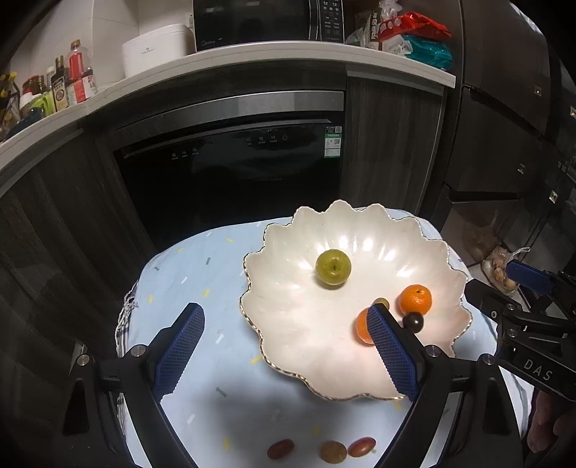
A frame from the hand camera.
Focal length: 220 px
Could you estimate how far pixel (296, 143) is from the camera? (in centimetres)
49.2 cm.
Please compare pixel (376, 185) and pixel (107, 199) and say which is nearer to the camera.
Pixel (107, 199).
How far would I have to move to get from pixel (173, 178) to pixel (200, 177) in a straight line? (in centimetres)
7.2 cm.
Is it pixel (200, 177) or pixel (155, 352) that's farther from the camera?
Pixel (200, 177).
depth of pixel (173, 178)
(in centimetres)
49.6 cm.
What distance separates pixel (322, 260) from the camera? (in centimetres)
28.6 cm.
